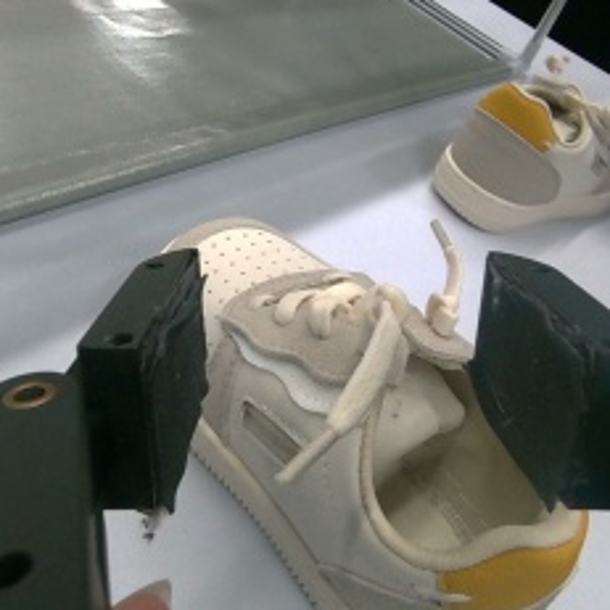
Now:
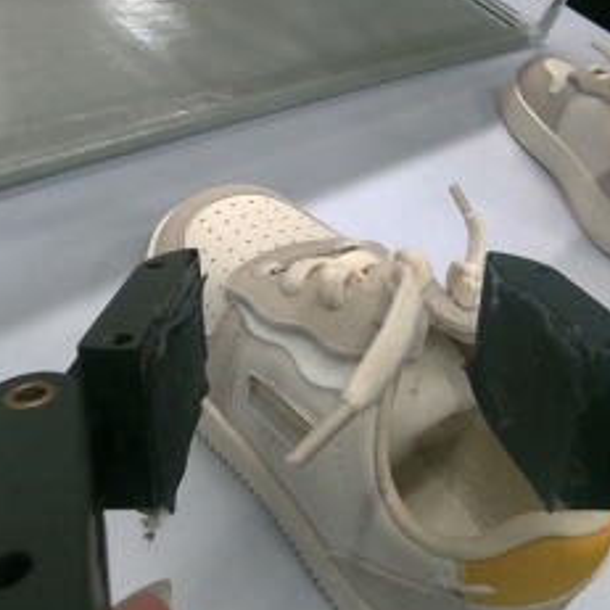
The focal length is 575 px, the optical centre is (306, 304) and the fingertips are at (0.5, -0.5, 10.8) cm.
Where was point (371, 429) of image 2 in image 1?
[355, 449]
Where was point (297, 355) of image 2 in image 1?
[288, 381]
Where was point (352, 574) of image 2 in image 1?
[340, 587]
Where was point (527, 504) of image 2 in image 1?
[506, 517]
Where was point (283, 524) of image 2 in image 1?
[277, 541]
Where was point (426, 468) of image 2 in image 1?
[411, 487]
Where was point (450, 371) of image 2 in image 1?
[431, 394]
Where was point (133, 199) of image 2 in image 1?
[133, 232]
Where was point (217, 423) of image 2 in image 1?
[214, 446]
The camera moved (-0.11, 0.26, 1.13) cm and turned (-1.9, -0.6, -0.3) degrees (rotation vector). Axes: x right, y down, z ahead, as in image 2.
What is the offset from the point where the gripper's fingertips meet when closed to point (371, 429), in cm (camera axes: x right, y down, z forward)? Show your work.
Match in image 1: (355, 449)
Lens distortion: small
Without the rotation = (355, 449) rotated by (1.9, 0.6, 0.3) degrees = (360, 429)
Parallax in x = 360 - 371 = -11 px
Pixels from centre = 360 - 306 = 54 px
Depth = (focal length * move right - pixels from centre * move ahead) / parallax = (575 * (-0.11) - 54 * 1.13) / (-11) = (-63.25 - 61.02) / (-11) = -124.27 / (-11) = 11.3 cm
Right of the camera = (x - centre x) * depth / focal length = (371 - 306) * 11.3 / 575 = 1.3 cm
Down from the camera = (y - centre y) * depth / focal length = (429 - 304) * 11.3 / 575 = 2.5 cm
From the fingertips = (right, down, depth) - fingertips = (1.3, 2.5, 11.3) - (0.5, -0.5, 10.8) = (0.8, 3.0, 0.5) cm
If I closed now, would that point be between the fingertips? no
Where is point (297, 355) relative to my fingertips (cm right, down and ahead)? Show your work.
Match in image 1: (288, 381)
Lens distortion: small
Without the rotation = (288, 381) rotated by (1.9, 0.6, 0.3) degrees = (294, 362)
Parallax in y = 362 - 355 = 7 px, too small to triangulate
Estimated depth ≈ 13.5 cm
Right of the camera = (x - centre x) * depth / focal length = (297 - 306) * 13.5 / 575 = -0.2 cm
Down from the camera = (y - centre y) * depth / focal length = (355 - 304) * 13.5 / 575 = 1.2 cm
From the fingertips = (right, down, depth) - fingertips = (-0.2, 1.2, 13.5) - (0.5, -0.5, 10.8) = (-0.7, 1.7, 2.7) cm
If I closed now, would that point be between the fingertips? no
